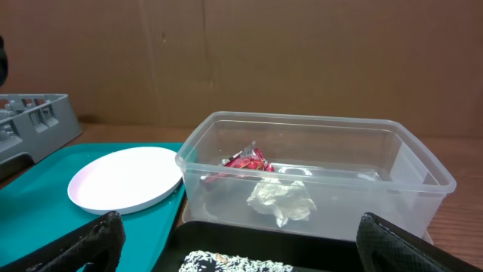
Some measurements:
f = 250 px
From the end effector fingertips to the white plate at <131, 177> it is 391 millimetres.
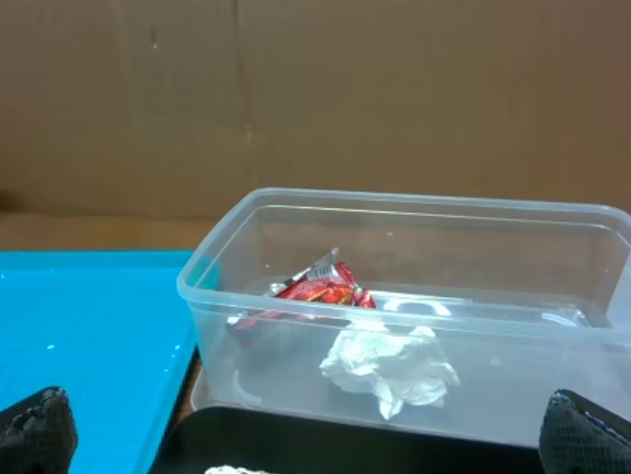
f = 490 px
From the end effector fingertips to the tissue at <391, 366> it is 213 millimetres.
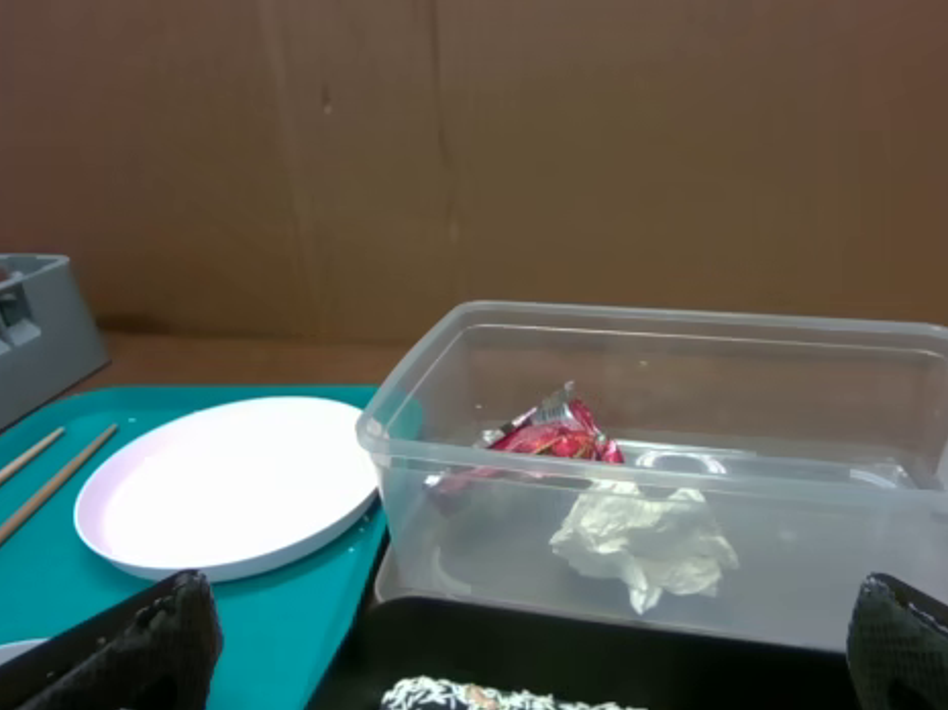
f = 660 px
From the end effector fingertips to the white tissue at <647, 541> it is 210 millimetres.
